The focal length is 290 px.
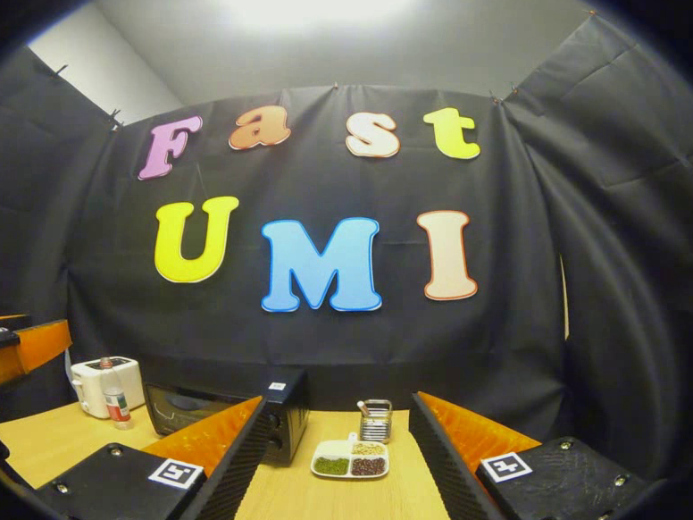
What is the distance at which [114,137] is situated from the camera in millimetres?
987

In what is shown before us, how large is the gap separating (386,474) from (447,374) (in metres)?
0.410

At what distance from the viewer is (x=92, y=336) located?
0.747 m

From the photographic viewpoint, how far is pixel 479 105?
94.7cm

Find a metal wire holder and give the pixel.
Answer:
(374, 420)

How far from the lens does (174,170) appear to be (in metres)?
0.909

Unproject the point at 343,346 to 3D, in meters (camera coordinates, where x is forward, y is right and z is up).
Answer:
(0.757, -0.007, -0.269)

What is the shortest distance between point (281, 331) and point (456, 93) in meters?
1.256

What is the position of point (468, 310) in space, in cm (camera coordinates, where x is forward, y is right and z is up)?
(75.7, 35.1, -15.8)

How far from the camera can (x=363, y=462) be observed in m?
0.426

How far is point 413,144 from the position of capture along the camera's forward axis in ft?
2.904

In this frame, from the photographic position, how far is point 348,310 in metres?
0.773

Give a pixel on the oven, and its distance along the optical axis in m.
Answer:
(184,406), 0.431 m

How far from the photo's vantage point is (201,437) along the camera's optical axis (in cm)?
8.5

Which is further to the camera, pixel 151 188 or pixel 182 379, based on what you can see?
pixel 151 188

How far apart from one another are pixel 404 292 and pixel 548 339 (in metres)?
0.518

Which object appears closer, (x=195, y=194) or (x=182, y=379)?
(x=182, y=379)

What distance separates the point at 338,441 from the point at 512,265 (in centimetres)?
73.7

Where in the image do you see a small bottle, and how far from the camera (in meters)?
[115,405], 0.426 meters

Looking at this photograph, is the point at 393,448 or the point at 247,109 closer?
the point at 393,448
